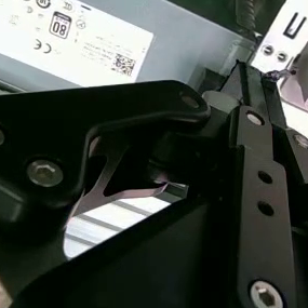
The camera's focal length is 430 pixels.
i need the depth for the surface at (172, 146)
Use millimeters.
Around 111 mm.
Estimate the distance between the camera and the surface at (87, 77). Use millimeters.
Roughly 220 mm from the viewpoint.
Is the surface at (127, 55) nearer the camera than the surface at (307, 228) is?
No
Measured from the camera, is the surface at (159, 107) farther than the surface at (215, 64)?
No
Depth of the surface at (239, 238) from the viewer? Use millimeters.
Estimated at 72 mm.
How far would I have to move to get from the surface at (127, 55) to the surface at (159, 107) in a straight line? Use millimeters.
Around 111 mm.
